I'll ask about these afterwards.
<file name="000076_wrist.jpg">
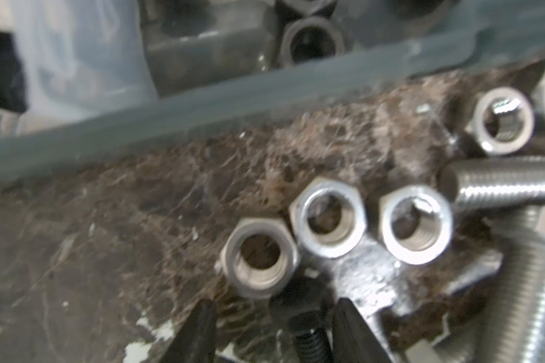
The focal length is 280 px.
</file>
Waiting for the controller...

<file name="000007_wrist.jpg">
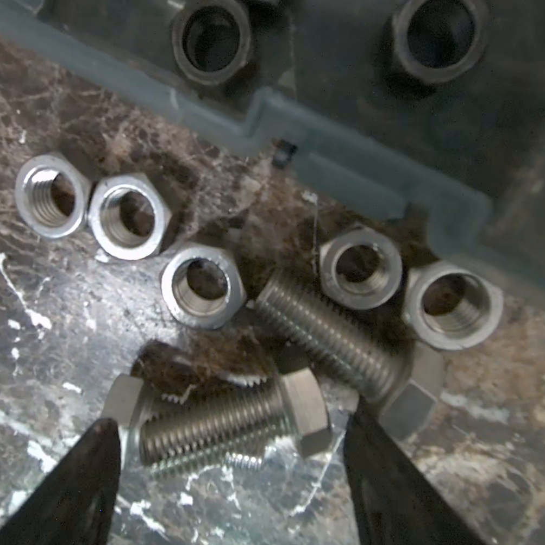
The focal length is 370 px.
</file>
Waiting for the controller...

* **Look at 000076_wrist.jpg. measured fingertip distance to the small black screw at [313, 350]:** 16 mm
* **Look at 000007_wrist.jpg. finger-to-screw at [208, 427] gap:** 8 mm
